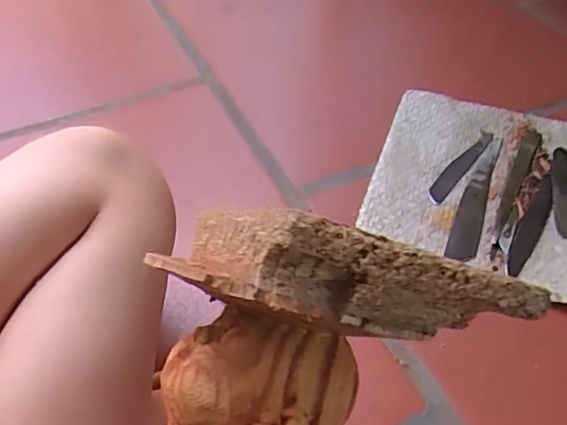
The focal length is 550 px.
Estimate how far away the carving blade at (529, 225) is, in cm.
56.1
